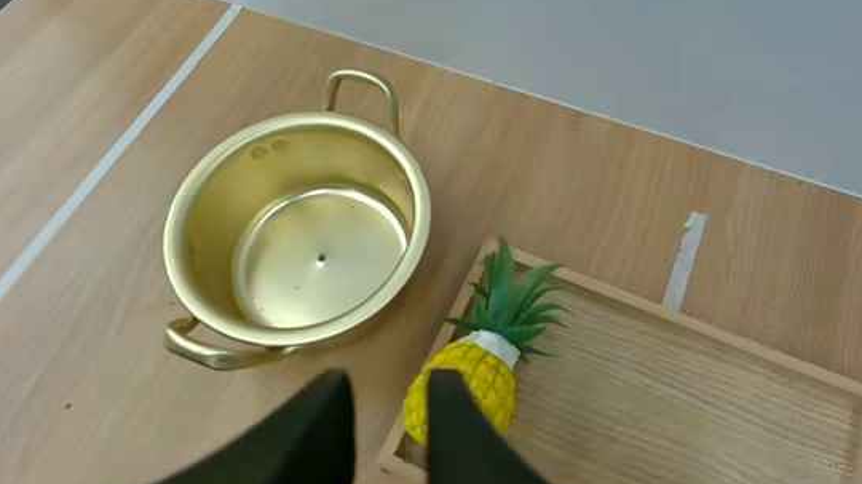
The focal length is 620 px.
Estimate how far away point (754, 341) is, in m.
0.403
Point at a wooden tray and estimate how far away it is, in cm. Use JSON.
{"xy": [738, 452], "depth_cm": 36.3}
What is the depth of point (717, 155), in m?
0.476
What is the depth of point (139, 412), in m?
0.399
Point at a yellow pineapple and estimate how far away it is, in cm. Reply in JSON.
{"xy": [511, 315], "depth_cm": 36.8}
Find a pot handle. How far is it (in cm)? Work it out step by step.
Location: (213, 357)
Opposite edges: (167, 330), (263, 363)
Apparent size = √((263 - 167)² + (363 - 330)²) = 102 px
Physical size ≈ 5.3 cm
Distance from the camera = focal length · physical size / apparent size = 620 · 5.3 / 102 = 32.2 cm
